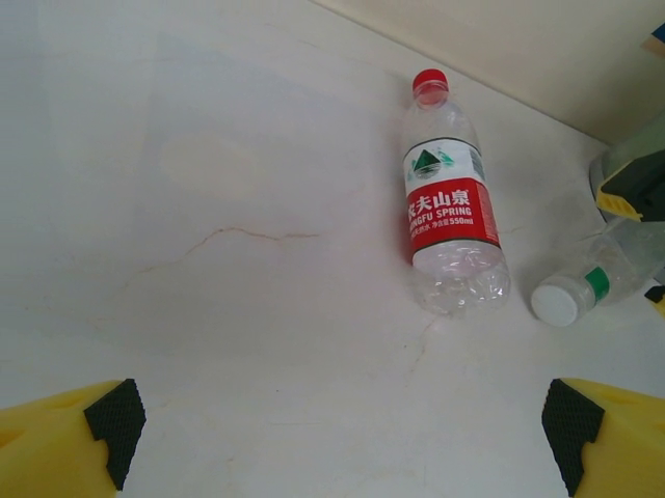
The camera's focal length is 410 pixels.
Query: If you cut the photo vertically between the bottle at (x=460, y=272) and the white cap at (x=562, y=300), would the white cap at (x=562, y=300) be on the left-hand piece?
Result: no
Query: Were the wrist camera rolled upside down about its lens axis, would the bottle at (x=460, y=272) show up to the left or right of the white cap at (x=562, y=300)?
Result: right
